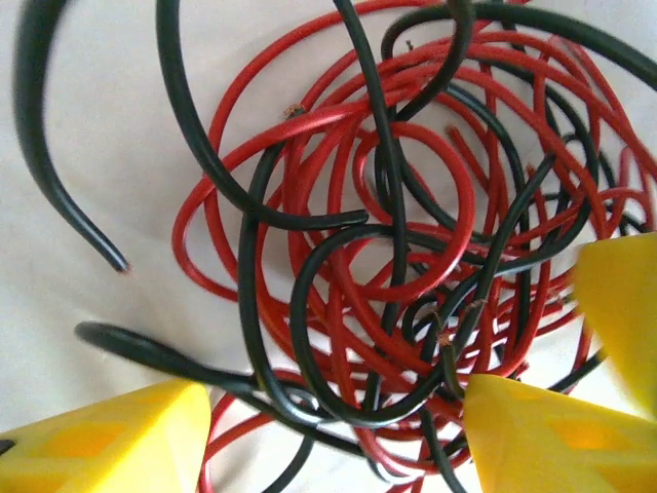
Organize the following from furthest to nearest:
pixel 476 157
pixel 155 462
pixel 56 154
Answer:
pixel 476 157, pixel 56 154, pixel 155 462

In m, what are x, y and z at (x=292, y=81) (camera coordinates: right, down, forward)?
(-0.010, -0.046, 0.112)

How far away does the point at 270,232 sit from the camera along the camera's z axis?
11.4cm

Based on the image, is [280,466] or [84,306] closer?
[84,306]

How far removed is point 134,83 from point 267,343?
0.08m

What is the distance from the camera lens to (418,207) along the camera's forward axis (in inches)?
5.17

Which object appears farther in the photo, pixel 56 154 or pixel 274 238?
pixel 274 238

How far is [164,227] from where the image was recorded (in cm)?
10.3

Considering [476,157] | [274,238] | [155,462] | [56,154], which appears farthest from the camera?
[476,157]

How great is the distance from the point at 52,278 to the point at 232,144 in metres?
0.05

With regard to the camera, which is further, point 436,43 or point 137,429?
point 436,43

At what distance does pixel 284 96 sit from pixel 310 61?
0.01 m

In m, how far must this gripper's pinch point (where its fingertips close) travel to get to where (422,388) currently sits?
0.02

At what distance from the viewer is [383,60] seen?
0.394ft

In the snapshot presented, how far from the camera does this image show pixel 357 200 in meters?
0.12

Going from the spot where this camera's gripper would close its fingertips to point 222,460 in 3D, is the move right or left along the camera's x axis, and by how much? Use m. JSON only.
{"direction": "left", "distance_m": 0.033}

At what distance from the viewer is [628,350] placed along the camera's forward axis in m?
0.08

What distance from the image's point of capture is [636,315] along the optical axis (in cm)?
7.4

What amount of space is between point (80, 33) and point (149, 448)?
90mm

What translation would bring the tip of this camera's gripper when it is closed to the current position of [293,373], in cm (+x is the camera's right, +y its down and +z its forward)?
(-1.1, 0.0, 1.6)

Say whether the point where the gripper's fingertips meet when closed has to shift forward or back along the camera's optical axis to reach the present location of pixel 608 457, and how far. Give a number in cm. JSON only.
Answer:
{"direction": "back", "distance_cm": 3.5}

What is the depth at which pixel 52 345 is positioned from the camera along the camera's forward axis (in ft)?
0.32

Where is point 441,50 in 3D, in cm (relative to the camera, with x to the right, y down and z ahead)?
(3.1, -5.4, 11.1)

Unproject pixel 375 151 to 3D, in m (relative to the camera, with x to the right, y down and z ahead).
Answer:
(0.014, -0.028, 0.119)

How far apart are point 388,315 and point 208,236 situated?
0.169ft

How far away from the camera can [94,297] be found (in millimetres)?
99
